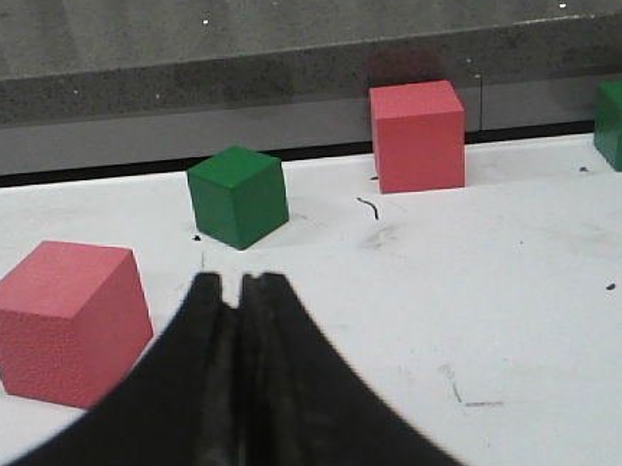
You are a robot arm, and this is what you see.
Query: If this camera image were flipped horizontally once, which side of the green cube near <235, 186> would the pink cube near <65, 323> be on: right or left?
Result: right
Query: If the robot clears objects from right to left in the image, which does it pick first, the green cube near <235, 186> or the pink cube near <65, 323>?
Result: the green cube
